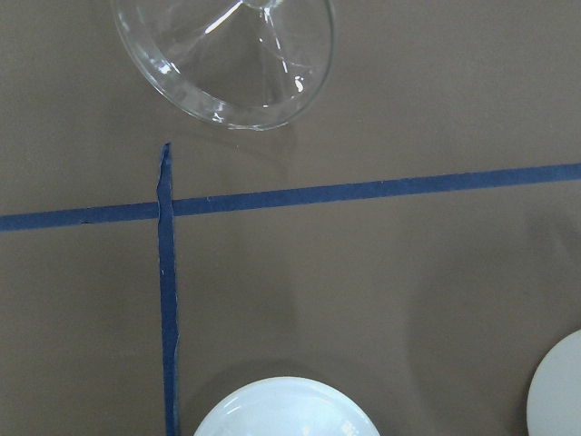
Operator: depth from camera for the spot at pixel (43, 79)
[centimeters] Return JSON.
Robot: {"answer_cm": 25.7}
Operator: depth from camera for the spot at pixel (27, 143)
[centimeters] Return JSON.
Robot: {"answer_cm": 25.1}
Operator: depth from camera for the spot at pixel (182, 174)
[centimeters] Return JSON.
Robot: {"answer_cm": 24.7}
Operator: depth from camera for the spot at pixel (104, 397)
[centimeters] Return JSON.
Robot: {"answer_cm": 23.1}
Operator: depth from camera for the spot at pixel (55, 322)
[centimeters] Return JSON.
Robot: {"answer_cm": 23.7}
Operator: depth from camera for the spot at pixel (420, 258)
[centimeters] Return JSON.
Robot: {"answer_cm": 23.9}
